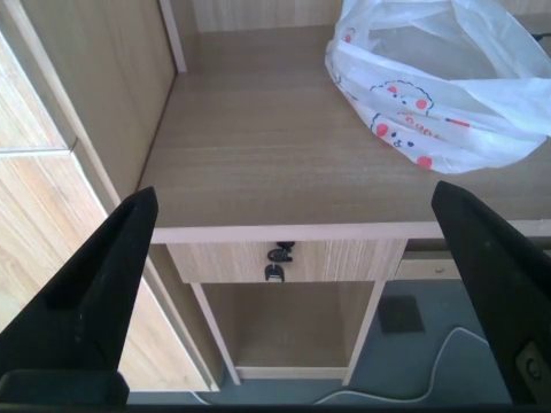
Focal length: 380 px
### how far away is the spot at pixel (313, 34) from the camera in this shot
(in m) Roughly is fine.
0.67 m

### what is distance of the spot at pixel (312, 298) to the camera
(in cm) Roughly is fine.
96 cm

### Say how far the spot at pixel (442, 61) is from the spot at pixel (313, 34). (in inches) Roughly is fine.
9 in

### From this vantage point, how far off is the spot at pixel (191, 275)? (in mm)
507 mm

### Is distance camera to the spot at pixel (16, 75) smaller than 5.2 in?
Nope

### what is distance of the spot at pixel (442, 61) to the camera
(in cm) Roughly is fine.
57 cm

